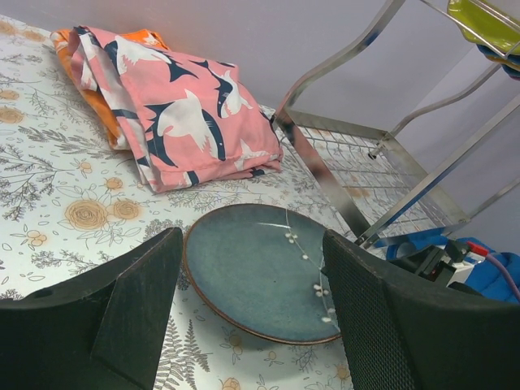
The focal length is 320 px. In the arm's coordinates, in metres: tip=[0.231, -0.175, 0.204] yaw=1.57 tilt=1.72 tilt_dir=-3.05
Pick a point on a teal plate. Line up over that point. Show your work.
Teal plate: at (253, 276)
Going straight down, the gripper lands at: (136, 373)
Offset right in the picture ≈ 0.095 m
Offset up in the picture ≈ 0.115 m
Picture right, in the arm's axes = (cos(yaw), sin(yaw)) = (cos(1.57), sin(1.57)) = (0.001, 1.000)
Picture up, in the arm's axes = (-sin(yaw), cos(yaw)) = (-1.000, 0.001)
Move = offset right × picture right + offset up × picture up = 0.095 × (0.001, 1.000) + 0.115 × (-1.000, 0.001) = (-0.115, 0.095) m
Target = tip + move = (0.231, -0.175) + (-0.115, 0.095) = (0.116, -0.080) m
Length of the move = √((-0.115)² + 0.095²) = 0.149 m
Lined up to begin with (within 0.02 m)? 0.149 ≥ 0.02, so no
